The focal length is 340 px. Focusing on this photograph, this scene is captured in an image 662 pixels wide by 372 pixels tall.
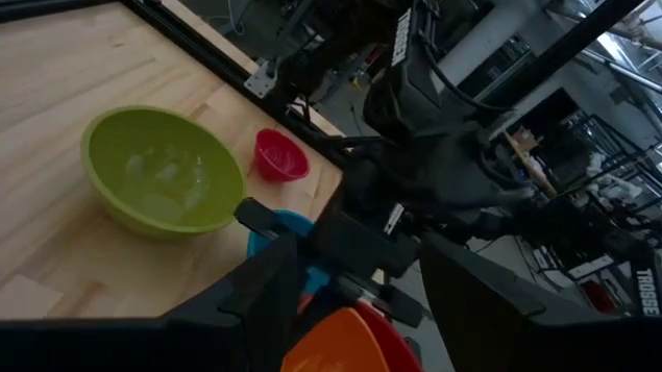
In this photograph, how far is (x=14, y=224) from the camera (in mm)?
330

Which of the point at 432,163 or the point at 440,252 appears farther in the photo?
the point at 432,163

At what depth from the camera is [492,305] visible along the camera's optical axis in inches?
2.64

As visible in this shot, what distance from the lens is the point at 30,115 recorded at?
41.0cm

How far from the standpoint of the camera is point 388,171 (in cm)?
27.2

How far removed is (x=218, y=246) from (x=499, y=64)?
5.300 meters

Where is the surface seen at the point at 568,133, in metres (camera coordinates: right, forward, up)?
(3.214, 4.513, 0.705)

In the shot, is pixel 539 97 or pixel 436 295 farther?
pixel 539 97

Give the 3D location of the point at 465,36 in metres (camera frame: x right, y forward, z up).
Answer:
(1.899, 4.748, 2.105)

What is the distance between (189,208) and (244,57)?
0.539m

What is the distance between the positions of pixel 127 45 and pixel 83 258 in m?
0.433

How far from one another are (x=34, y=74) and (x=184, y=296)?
359 millimetres

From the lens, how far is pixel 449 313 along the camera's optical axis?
8.4 centimetres

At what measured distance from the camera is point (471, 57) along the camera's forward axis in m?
4.803

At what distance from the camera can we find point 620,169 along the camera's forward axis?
394.5 centimetres

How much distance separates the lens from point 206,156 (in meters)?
0.495

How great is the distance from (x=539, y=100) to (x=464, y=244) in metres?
4.780

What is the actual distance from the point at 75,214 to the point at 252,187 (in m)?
0.269

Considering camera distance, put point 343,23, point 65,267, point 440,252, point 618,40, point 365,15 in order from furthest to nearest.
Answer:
point 618,40
point 343,23
point 365,15
point 65,267
point 440,252

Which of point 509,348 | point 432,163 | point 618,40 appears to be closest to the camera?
point 509,348

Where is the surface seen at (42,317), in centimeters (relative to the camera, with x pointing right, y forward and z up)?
(-26.1, 30.2, -11.9)

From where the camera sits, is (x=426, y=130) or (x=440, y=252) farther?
(x=426, y=130)

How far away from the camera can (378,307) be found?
0.930 ft
